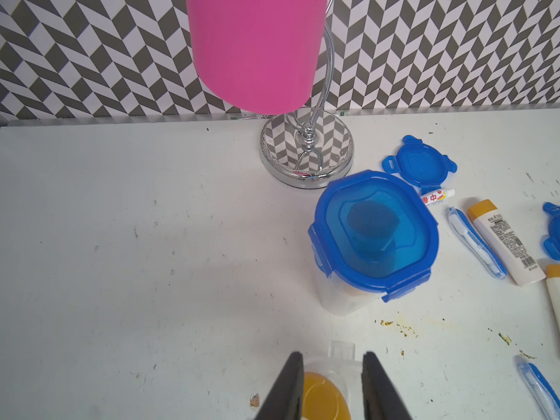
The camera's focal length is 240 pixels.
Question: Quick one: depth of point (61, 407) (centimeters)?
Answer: 24.3

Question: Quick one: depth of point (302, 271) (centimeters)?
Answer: 28.5

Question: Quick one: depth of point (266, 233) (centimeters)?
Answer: 31.4

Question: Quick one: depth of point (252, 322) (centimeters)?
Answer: 26.2

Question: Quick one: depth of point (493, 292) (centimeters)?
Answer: 25.3

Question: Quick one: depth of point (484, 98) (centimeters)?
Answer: 42.2

